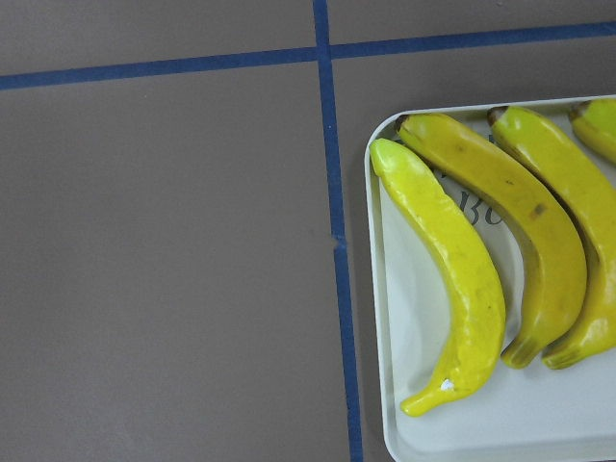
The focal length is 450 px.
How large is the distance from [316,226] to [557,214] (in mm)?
162

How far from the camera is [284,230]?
1.080 ft

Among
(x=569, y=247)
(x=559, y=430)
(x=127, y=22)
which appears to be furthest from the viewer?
(x=559, y=430)

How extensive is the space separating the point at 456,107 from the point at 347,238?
0.119 m

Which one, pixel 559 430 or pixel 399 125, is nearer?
pixel 399 125

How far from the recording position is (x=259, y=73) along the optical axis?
0.320m

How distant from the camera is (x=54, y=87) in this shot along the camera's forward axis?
32.2 cm

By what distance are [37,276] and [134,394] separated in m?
0.114

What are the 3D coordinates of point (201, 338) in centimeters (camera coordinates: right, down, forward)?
(-8.0, 7.9, 33.6)

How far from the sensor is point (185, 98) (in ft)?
1.056

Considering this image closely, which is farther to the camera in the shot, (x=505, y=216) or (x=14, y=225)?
(x=14, y=225)

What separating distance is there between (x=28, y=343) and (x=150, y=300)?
9.9 cm

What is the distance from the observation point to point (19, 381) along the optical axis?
1.112 feet

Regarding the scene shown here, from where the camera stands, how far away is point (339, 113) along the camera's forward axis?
323 mm

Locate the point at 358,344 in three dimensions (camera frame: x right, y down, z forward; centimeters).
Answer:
(3.7, 8.3, 33.6)

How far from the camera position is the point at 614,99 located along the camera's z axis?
30.2cm

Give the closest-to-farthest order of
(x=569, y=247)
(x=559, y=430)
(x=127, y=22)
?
(x=569, y=247)
(x=127, y=22)
(x=559, y=430)

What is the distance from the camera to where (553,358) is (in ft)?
1.050

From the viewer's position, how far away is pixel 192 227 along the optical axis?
1.080 feet

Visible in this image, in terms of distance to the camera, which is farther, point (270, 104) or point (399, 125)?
point (270, 104)

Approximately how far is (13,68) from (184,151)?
13.6 centimetres

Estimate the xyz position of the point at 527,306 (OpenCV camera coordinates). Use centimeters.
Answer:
(15.2, 5.1, 31.0)

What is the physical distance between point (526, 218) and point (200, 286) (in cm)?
23.1
